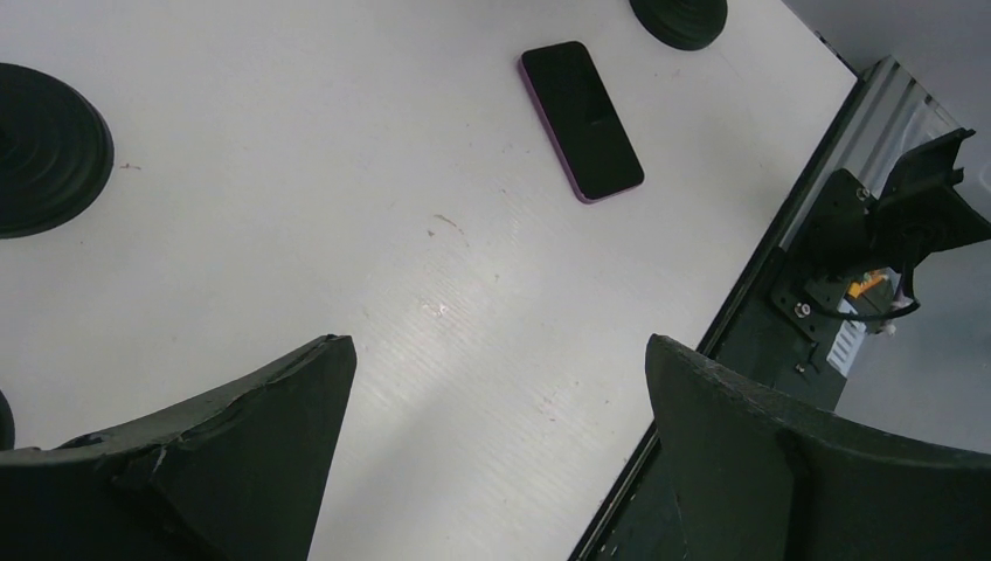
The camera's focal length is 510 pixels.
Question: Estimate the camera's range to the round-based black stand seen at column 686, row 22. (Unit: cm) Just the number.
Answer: 50.9

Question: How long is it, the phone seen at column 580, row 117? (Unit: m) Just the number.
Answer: 0.145

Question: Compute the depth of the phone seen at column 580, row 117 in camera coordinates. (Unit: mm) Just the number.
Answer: 447

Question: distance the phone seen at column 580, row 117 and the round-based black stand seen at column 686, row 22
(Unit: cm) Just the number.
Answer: 17.9

